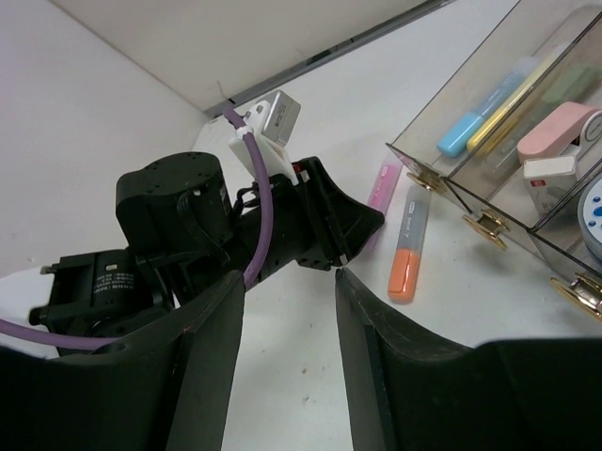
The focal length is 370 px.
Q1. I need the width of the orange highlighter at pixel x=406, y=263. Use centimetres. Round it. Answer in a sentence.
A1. The physical width of the orange highlighter at pixel x=406, y=263 comes out to 2 centimetres.

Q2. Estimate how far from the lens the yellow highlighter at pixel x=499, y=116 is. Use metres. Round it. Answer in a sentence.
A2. Measured from the camera, the yellow highlighter at pixel x=499, y=116 is 0.33 metres away.

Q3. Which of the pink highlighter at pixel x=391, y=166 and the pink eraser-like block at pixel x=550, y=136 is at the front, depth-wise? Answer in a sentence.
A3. Depth-wise, of the pink highlighter at pixel x=391, y=166 and the pink eraser-like block at pixel x=550, y=136, the nearer is the pink eraser-like block.

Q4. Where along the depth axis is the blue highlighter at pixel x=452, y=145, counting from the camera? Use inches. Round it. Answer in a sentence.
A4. From where the picture was taken, the blue highlighter at pixel x=452, y=145 is about 14 inches away.

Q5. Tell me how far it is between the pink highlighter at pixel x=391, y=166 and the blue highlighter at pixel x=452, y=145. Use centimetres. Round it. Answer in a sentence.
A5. The actual distance between the pink highlighter at pixel x=391, y=166 and the blue highlighter at pixel x=452, y=145 is close to 8 centimetres.

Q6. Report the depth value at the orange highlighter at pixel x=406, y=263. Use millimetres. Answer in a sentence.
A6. The orange highlighter at pixel x=406, y=263 sits 332 millimetres from the camera.

